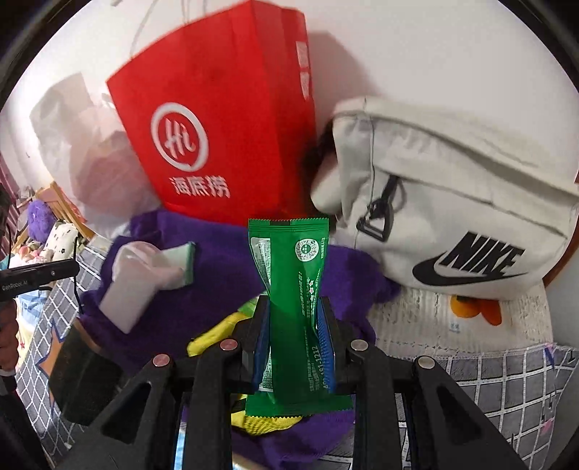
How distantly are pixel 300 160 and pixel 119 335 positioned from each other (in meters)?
0.301

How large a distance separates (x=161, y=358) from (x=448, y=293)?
257mm

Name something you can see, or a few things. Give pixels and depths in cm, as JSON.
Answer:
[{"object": "red bag", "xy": [216, 126], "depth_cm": 17.5}, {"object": "green sachet", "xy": [293, 289], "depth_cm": 11.6}]

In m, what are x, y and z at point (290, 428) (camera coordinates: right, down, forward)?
(-0.003, 0.136, 0.125)

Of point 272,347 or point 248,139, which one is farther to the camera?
point 248,139

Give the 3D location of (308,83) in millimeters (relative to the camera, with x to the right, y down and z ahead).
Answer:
(16, -183, 201)

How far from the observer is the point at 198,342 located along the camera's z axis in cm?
16.8

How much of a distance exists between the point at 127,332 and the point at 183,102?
0.258 metres

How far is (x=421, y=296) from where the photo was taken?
0.710ft

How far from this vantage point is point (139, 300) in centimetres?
20.5

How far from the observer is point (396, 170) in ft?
0.526

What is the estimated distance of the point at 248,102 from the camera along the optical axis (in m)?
0.152

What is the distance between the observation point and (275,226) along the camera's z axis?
12.7 centimetres

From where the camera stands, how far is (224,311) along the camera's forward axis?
8.97 inches

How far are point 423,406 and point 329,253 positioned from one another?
0.602 feet

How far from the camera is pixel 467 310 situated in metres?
0.191

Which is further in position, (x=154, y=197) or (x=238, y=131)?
(x=154, y=197)
